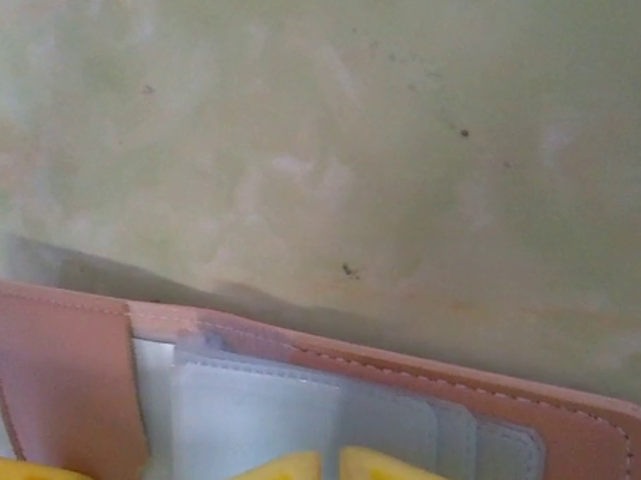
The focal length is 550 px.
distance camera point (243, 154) The estimated depth of point (243, 154) from the camera is 106 mm.
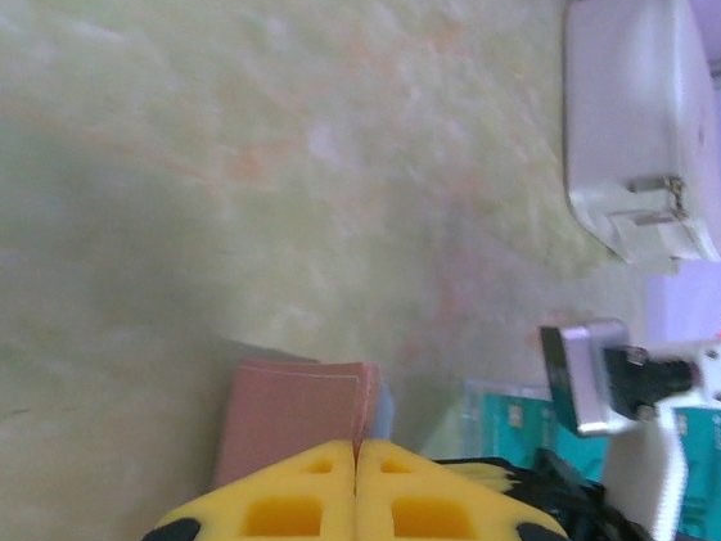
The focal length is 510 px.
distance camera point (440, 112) The estimated depth of point (440, 112) from the camera is 291 mm.
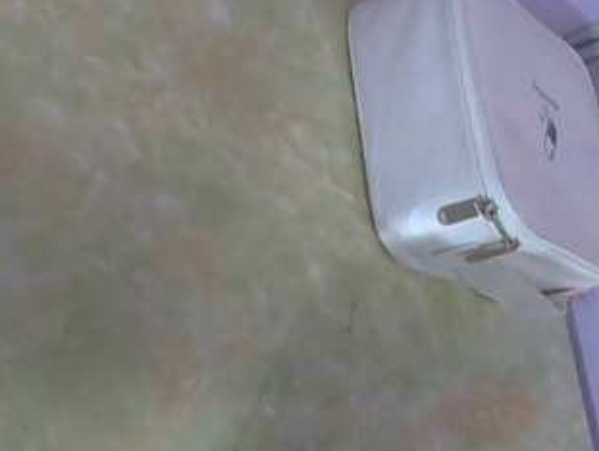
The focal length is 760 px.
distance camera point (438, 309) The estimated depth of point (438, 309) from the camera is 587 mm.
